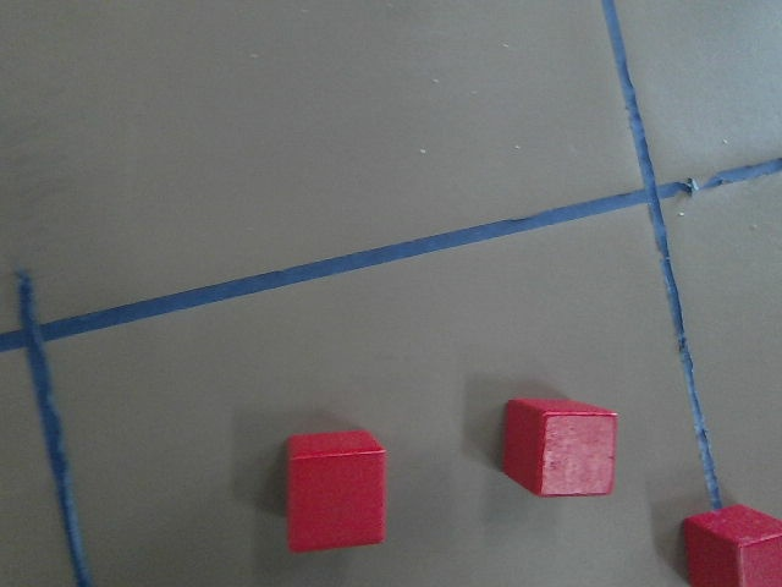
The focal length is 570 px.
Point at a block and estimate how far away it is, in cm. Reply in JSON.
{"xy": [335, 467], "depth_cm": 29.7}
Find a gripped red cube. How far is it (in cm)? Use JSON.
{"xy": [734, 543], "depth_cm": 35.7}
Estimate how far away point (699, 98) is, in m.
0.42
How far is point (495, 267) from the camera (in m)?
0.38
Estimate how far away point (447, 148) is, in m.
0.37
